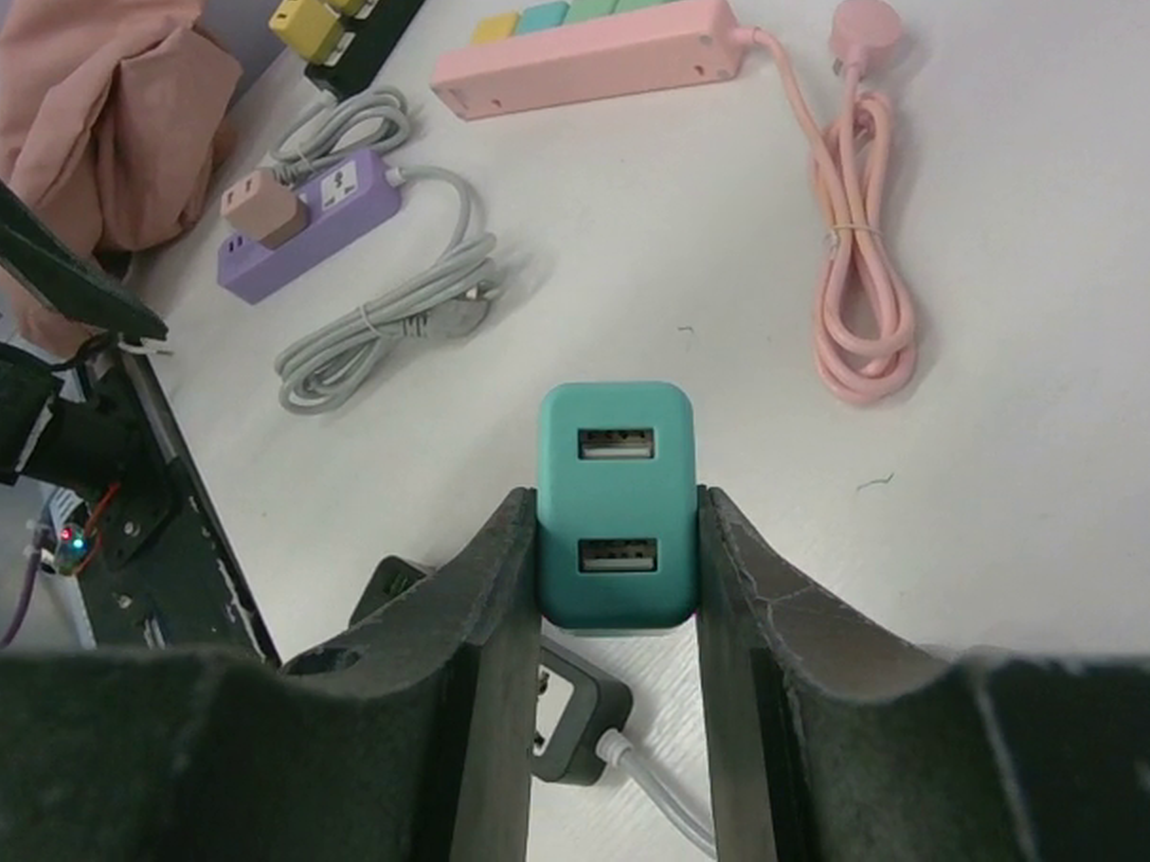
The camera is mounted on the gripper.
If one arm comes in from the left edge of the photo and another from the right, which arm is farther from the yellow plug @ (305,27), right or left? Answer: Right.
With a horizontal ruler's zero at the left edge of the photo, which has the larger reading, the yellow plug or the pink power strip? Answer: The pink power strip.
